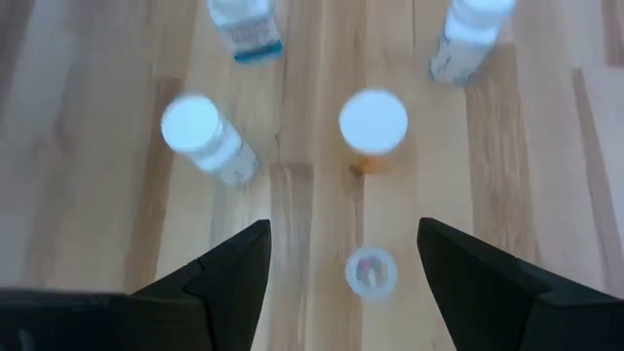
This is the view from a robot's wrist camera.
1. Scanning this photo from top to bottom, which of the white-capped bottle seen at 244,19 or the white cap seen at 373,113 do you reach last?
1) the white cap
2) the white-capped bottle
1
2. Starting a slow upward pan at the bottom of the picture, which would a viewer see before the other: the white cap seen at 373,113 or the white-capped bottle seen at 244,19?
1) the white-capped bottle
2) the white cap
2
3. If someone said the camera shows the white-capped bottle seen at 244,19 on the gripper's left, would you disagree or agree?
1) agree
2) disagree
1
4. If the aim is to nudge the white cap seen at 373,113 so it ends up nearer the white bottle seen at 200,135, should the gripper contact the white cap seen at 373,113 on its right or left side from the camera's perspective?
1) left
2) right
2
